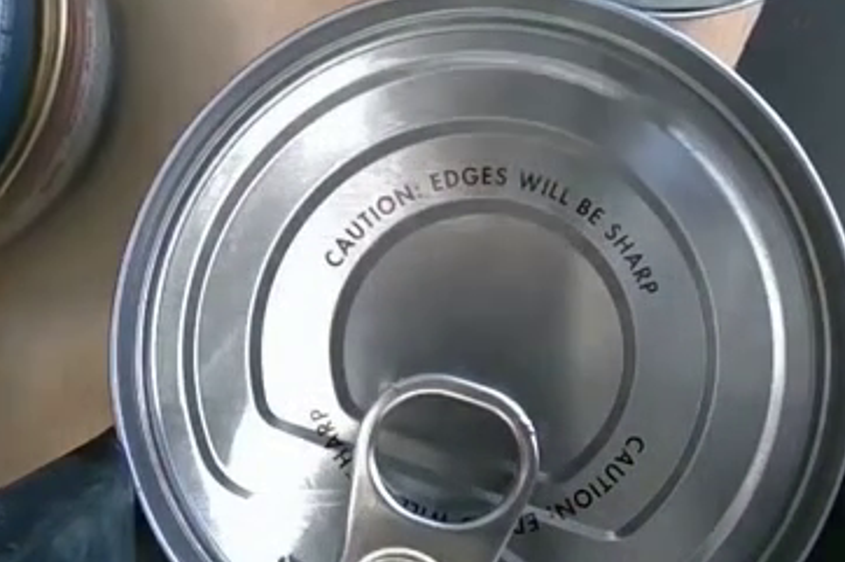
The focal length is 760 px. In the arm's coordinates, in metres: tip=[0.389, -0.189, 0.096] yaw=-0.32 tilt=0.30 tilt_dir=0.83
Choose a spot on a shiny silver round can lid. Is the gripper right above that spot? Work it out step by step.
Shiny silver round can lid: pixel (484, 353)
Going straight down, the gripper lands at: (485, 446)
Offset right in the image ≈ -0.005 m
Offset up in the image ≈ 0.015 m
Image right, in the arm's axes = (cos(yaw), sin(yaw)) = (cos(-0.32), sin(-0.32)) = (0.949, -0.315)
Image up, in the arm's axes = (-sin(yaw), cos(yaw)) = (0.315, 0.949)
Move = offset right × image right + offset up × image up = -0.005 × (0.949, -0.315) + 0.015 × (0.315, 0.949) = (0.000, 0.016) m
Target = tip + move = (0.389, -0.189) + (0.000, 0.016) = (0.389, -0.173) m
Length of the move = √(0.000² + 0.016²) = 0.016 m
Lined up (within 0.02 m)? 0.016 < 0.02, so yes
